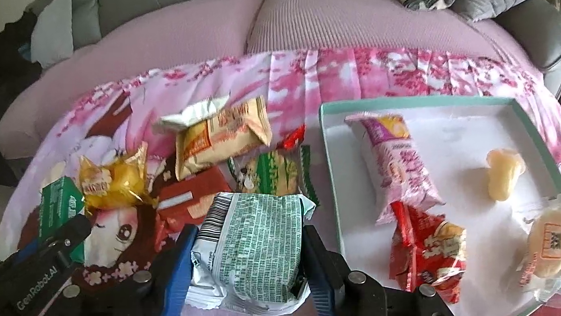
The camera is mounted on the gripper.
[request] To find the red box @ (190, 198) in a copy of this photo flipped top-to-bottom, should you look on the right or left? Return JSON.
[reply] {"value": "left"}
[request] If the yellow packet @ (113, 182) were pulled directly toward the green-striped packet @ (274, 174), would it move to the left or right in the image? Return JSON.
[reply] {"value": "right"}
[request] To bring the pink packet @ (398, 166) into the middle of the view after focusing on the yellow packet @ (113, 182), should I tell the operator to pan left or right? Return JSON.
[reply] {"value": "right"}
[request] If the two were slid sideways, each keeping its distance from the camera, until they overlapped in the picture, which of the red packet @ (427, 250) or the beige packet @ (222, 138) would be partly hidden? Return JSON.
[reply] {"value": "the beige packet"}
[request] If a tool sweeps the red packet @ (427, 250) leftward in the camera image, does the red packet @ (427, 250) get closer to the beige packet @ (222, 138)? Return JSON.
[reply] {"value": "yes"}
